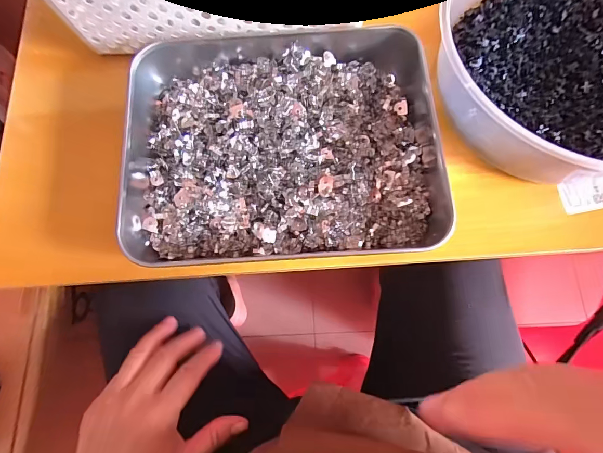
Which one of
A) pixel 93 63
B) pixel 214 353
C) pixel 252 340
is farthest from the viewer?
pixel 252 340

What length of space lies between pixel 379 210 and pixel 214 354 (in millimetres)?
193

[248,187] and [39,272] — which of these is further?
[39,272]

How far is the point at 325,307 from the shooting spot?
76.7 cm

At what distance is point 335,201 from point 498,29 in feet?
0.750

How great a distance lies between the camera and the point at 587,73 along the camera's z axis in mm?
314

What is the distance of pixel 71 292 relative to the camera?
0.382 m

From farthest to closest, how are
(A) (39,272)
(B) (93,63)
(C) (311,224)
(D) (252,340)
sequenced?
(D) (252,340), (B) (93,63), (A) (39,272), (C) (311,224)

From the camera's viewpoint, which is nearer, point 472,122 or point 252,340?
point 472,122

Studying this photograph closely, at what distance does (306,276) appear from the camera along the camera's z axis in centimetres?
77.8

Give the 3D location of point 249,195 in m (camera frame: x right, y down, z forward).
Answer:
(-0.045, -0.027, 0.296)

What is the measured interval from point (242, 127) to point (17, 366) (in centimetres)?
32.0

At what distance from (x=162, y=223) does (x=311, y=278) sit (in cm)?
52.5

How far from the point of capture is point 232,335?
39.1 centimetres

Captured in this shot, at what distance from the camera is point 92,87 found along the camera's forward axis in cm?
37.2

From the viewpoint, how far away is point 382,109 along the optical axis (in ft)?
1.022

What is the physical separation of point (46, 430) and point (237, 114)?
0.367m

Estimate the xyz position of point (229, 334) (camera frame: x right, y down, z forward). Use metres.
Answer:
(-0.082, 0.122, 0.387)

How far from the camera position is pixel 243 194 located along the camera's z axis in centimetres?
29.6

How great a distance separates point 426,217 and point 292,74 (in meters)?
0.168

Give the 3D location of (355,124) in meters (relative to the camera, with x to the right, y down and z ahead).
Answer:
(0.048, -0.093, 0.310)

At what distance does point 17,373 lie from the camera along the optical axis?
1.087 ft
